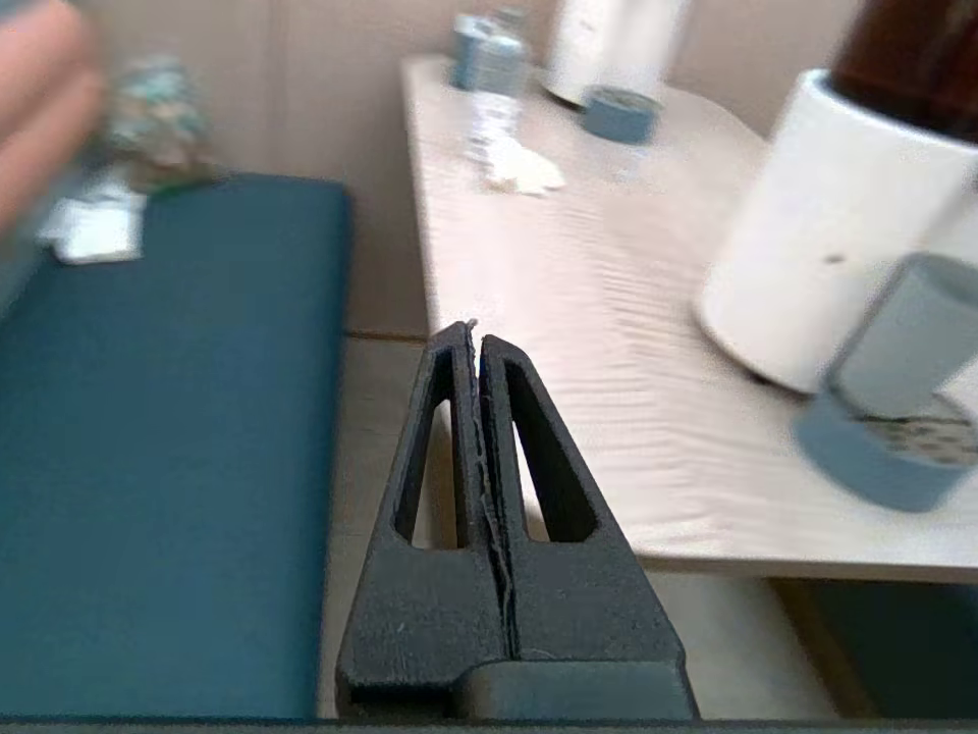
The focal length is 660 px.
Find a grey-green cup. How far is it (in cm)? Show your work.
Pixel: (948, 309)
Edges: (885, 288), (957, 372)
Size in the image = √((957 - 885)² + (372 - 288)²) = 111 px
Physical size ≈ 7.5 cm
Depth = focal length × physical size / size in the image = 660 × 7.5 / 111 = 44.6 cm
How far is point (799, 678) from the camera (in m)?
1.182
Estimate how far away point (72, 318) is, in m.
0.965
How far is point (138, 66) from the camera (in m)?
1.284
